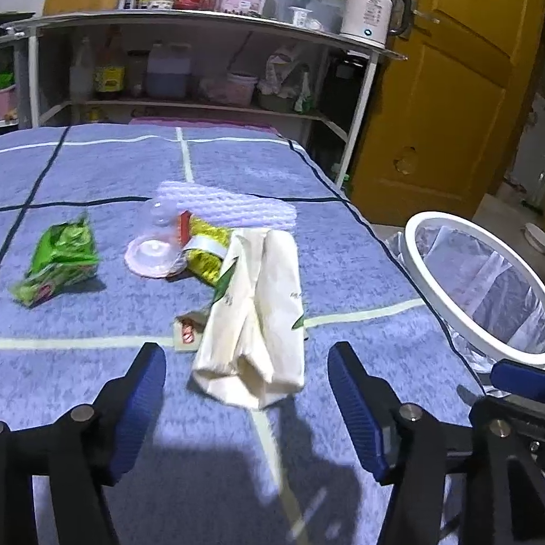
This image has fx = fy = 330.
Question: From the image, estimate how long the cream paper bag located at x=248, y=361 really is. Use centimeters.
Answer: 9.6 cm

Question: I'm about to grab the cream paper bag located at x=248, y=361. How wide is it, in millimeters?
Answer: 43 mm

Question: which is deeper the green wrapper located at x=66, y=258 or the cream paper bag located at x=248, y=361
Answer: The green wrapper

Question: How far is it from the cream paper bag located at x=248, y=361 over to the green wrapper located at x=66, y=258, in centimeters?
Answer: 11.9 cm

